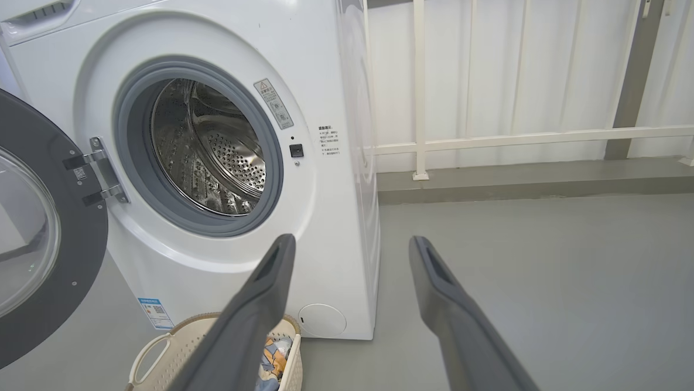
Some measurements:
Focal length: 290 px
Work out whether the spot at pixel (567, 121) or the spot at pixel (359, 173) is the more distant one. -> the spot at pixel (567, 121)
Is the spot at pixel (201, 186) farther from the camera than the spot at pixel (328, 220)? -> yes
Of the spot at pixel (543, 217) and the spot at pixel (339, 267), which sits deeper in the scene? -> the spot at pixel (543, 217)
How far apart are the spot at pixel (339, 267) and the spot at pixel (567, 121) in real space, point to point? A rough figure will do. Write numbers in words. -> one hundred twenty centimetres
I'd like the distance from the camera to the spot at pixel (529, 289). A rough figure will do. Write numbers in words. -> seventy-six centimetres
